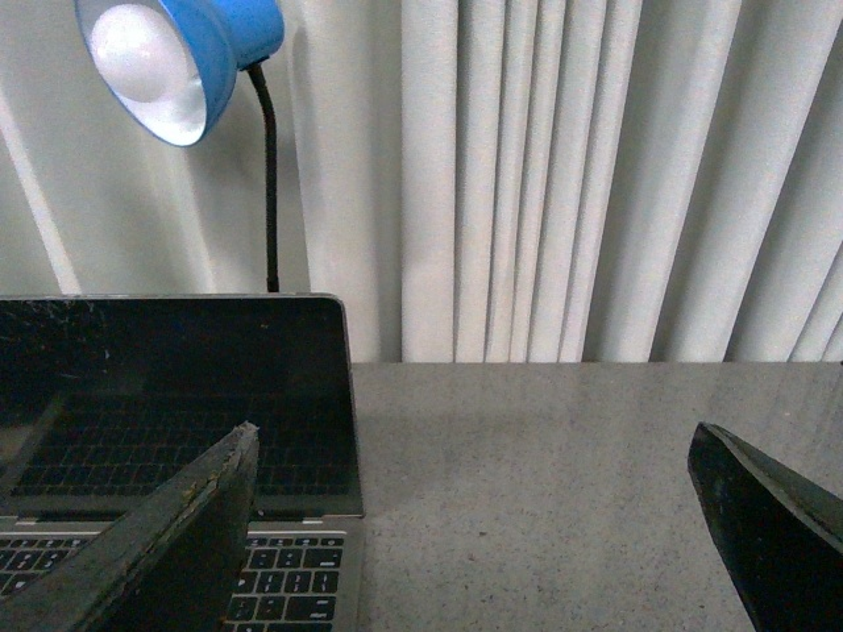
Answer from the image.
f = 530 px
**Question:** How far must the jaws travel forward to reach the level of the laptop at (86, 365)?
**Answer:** 0.177 m

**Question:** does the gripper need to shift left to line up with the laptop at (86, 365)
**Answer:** yes

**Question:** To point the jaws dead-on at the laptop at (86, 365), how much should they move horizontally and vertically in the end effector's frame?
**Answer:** 0.207 m left and 0.106 m down

